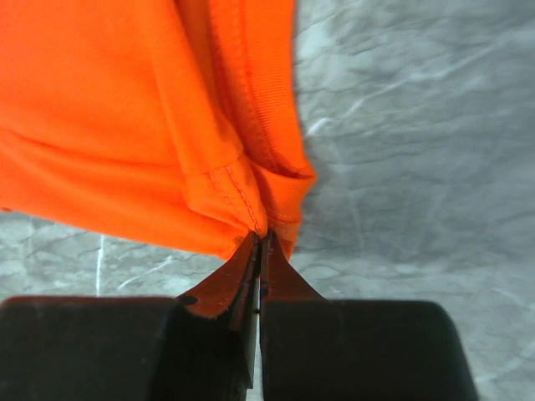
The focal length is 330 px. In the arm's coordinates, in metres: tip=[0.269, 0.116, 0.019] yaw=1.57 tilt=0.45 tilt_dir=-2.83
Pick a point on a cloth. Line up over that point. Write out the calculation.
Cloth: pixel (149, 129)
Spot straight below the gripper: (265, 231)
Offset right in the image ≈ -0.048 m
Offset up in the image ≈ 0.048 m
Image right, in the arm's axes = (cos(yaw), sin(yaw)) = (cos(1.57), sin(1.57)) = (0.001, 1.000)
Image up, in the arm's axes = (-sin(yaw), cos(yaw)) = (-1.000, 0.001)
Move = offset right × image right + offset up × image up = -0.048 × (0.001, 1.000) + 0.048 × (-1.000, 0.001) = (-0.048, -0.048) m
Goal = tip + move = (0.269, 0.116) + (-0.048, -0.048) = (0.221, 0.068) m
Distance to move = √((-0.048)² + (-0.048)²) = 0.068 m
Lined up before the move (within 0.02 m)? 0.068 ≥ 0.02, so no
